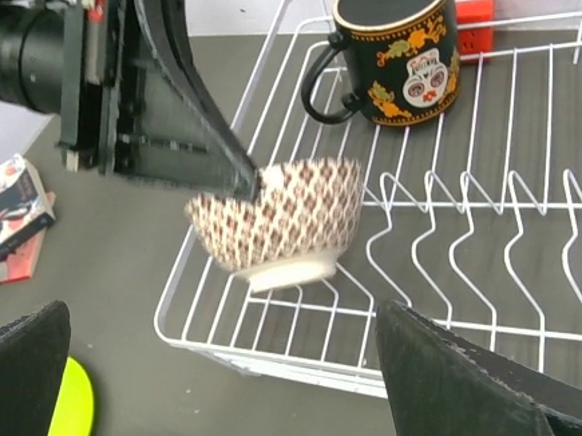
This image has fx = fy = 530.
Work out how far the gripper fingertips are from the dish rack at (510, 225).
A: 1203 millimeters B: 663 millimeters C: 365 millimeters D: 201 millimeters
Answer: C
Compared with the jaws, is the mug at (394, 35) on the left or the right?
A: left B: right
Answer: B
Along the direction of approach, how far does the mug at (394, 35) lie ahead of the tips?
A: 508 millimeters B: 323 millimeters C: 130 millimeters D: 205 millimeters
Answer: B
